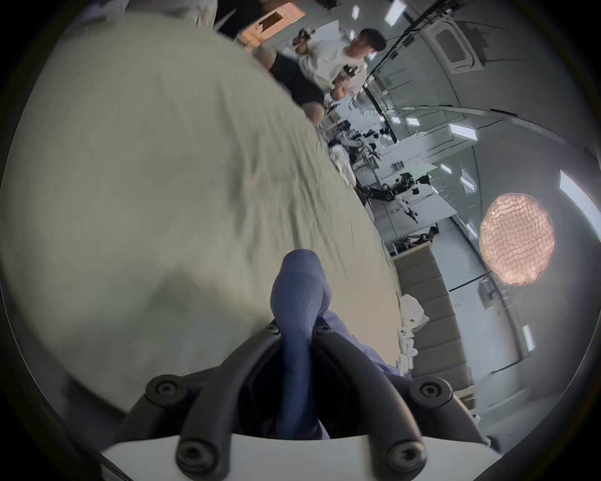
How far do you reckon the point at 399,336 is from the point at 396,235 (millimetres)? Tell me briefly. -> roughly 2609 mm
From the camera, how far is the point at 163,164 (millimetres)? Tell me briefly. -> That's 145 mm.
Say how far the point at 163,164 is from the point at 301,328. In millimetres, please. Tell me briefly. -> Roughly 208 mm.
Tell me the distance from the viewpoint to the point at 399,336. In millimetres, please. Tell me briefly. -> It's 672 mm away.
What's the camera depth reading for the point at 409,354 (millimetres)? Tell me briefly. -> 715 mm, roughly.
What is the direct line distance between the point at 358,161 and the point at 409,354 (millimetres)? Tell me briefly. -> It's about 4223 mm.
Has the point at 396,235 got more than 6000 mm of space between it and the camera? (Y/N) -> N
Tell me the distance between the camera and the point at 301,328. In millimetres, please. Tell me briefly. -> 91 mm.
